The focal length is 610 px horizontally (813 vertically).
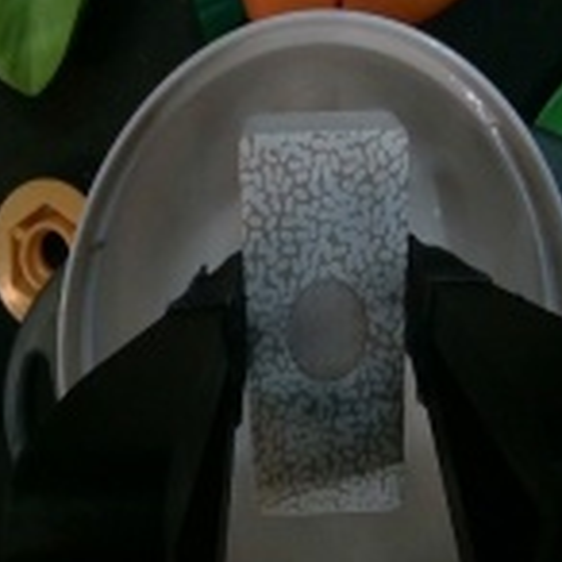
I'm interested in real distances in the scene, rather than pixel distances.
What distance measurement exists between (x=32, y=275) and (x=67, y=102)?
40 millimetres

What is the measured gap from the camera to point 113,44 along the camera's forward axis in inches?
6.93

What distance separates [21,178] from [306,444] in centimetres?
11.1

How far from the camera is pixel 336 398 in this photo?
0.415 ft

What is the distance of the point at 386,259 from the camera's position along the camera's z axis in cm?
12.0

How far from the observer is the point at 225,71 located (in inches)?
4.76

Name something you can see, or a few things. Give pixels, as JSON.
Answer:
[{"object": "white bowl", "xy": [171, 205]}]

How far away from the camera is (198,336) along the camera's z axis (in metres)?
0.104

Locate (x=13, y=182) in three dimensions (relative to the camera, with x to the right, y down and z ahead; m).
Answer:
(-0.081, -0.022, 0.183)

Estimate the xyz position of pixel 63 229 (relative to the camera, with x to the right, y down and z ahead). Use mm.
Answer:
(-63, -11, 176)

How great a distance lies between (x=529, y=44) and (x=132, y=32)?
0.119 meters

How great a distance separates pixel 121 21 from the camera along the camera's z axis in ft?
0.574

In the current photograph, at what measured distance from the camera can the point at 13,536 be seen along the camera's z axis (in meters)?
0.074

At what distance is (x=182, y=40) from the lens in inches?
6.94
